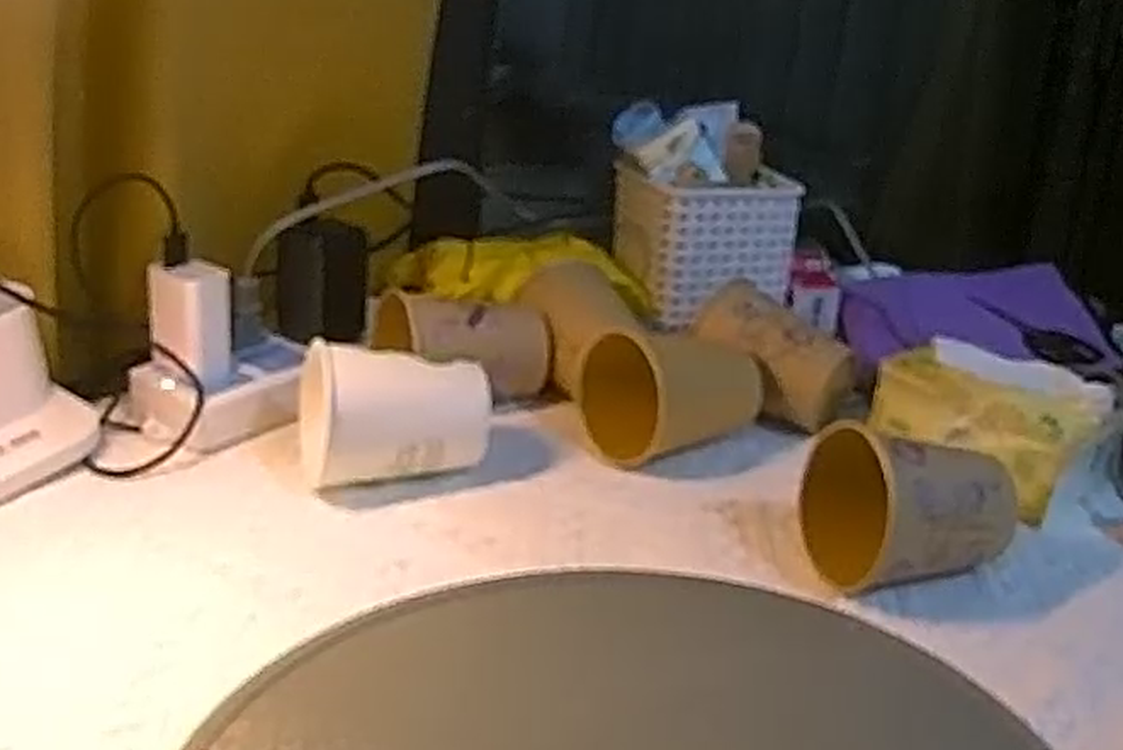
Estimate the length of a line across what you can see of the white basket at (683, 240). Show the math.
True size: about 11.9 cm
Edge pixels: (613, 239), (793, 256)
Apparent size = sqrt((793 - 613)^2 + (256 - 239)^2) = 181 px
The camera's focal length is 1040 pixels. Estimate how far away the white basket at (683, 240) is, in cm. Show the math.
Distance from the camera = focal length * true size / apparent size = 1040 * 11.9 / 181 = 68.4 cm
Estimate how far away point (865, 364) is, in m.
0.63
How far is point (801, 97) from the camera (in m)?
0.94
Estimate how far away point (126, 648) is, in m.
0.36
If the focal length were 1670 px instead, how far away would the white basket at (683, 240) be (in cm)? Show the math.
Distance from the camera = focal length * true size / apparent size = 1670 * 11.9 / 181 = 109.8 cm
